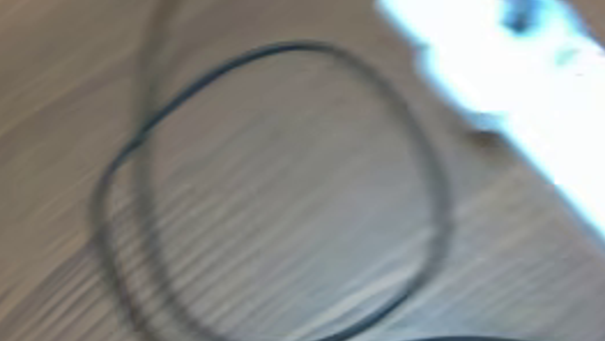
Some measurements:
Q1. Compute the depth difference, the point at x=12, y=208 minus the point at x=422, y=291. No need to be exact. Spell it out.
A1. eight centimetres

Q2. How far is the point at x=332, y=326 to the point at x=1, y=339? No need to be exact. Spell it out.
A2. twenty centimetres

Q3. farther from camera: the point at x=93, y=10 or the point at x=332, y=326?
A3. the point at x=93, y=10

